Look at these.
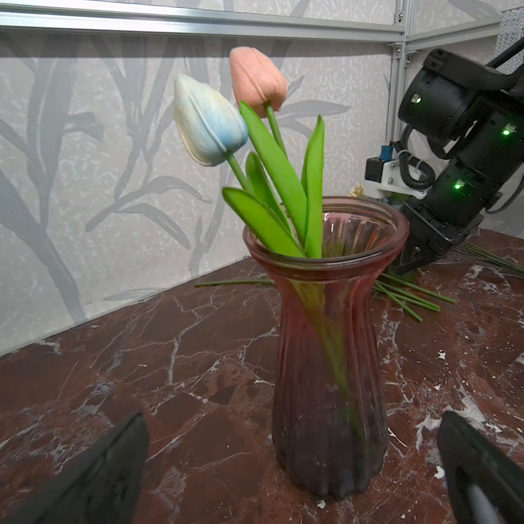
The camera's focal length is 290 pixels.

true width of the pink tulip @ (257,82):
40 millimeters.
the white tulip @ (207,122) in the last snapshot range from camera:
151 millimeters.
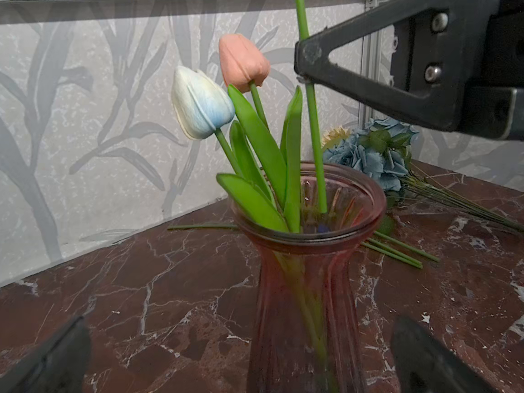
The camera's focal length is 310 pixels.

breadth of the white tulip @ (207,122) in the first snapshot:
31 millimeters.
